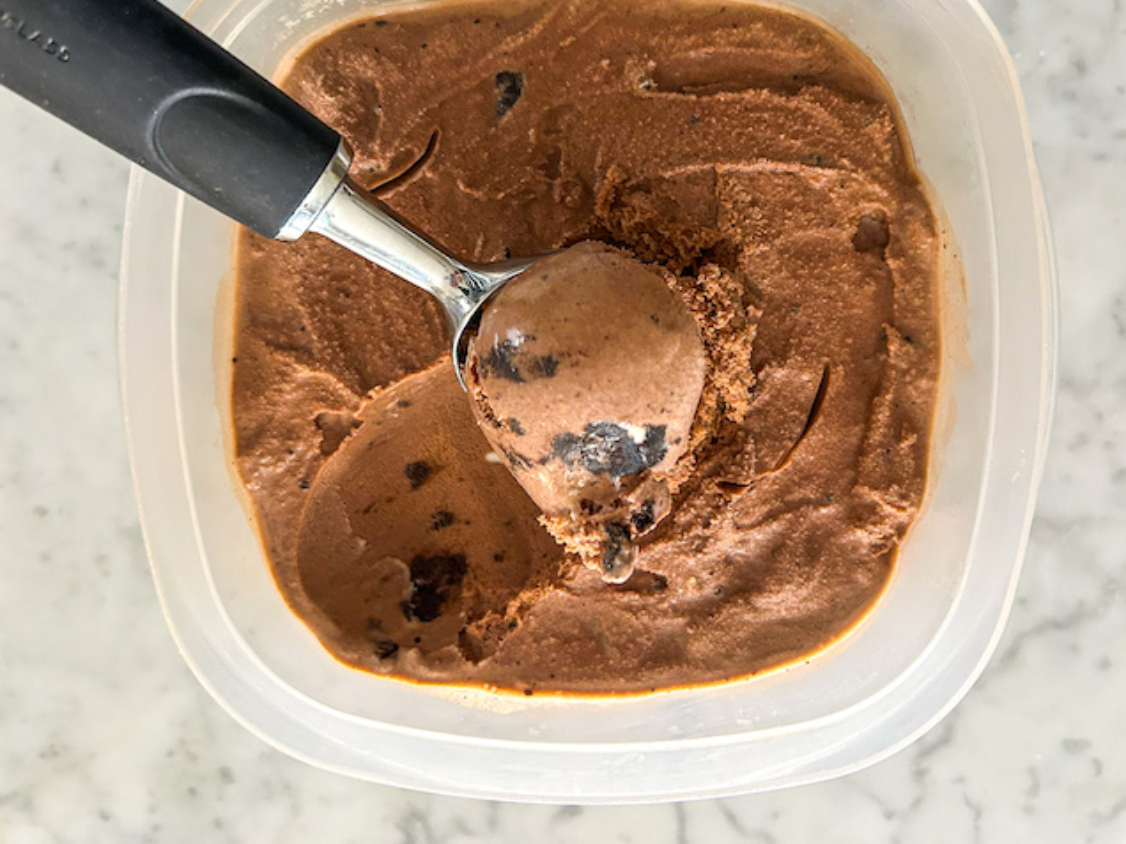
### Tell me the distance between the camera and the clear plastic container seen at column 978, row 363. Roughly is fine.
24 centimetres

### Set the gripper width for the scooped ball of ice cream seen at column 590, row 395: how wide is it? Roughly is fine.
4 centimetres

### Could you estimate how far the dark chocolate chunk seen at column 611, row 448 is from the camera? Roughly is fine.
20 centimetres

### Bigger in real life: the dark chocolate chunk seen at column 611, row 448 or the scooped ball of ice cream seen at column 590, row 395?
the scooped ball of ice cream

